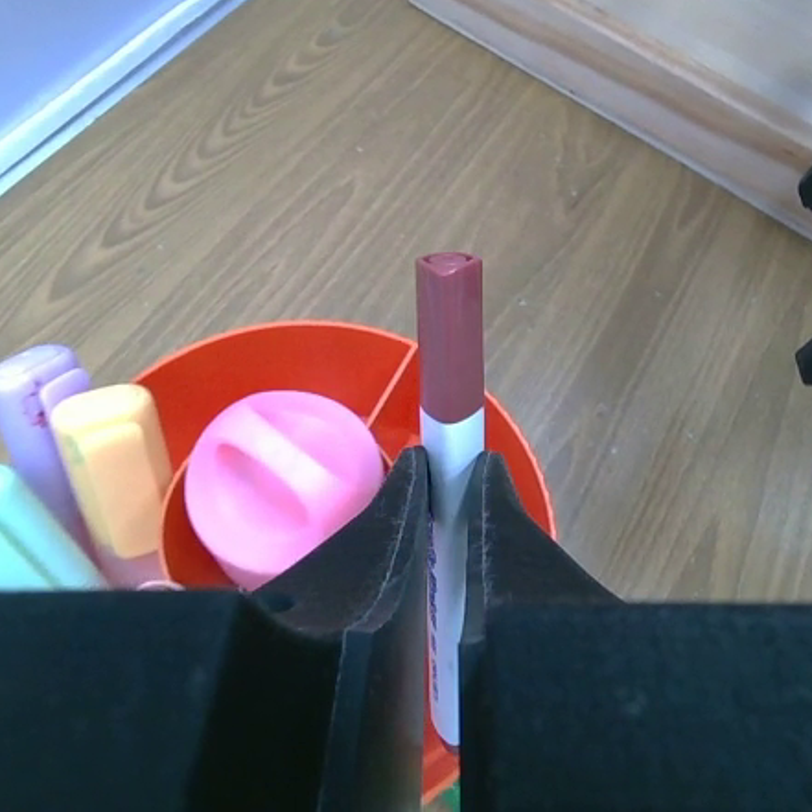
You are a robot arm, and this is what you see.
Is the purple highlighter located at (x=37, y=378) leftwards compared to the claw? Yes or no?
Yes
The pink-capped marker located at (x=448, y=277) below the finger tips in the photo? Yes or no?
No.
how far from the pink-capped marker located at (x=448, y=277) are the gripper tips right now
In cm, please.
The straight-line distance between the gripper tips and the pink-capped marker located at (x=448, y=277) is 4.3 centimeters.
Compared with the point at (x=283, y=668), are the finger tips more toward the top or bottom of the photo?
The finger tips are closer to the top edge than the point at (x=283, y=668).
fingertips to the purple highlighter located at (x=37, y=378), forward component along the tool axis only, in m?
The axial distance from the jaws to the purple highlighter located at (x=37, y=378) is 0.034 meters.
